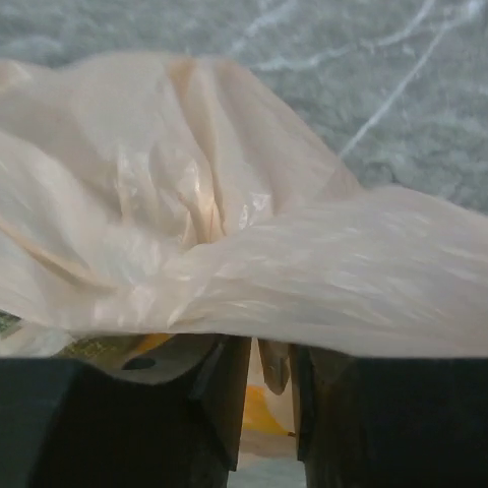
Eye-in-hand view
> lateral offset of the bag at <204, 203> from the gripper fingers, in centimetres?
left: 2.8
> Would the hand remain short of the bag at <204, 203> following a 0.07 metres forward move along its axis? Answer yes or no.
No
